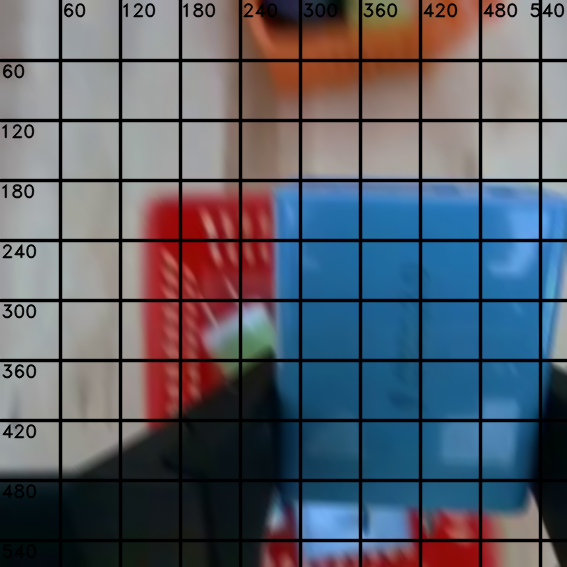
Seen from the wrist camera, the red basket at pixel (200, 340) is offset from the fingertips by 70 mm to the left.
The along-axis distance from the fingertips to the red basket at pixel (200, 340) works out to 86 mm.
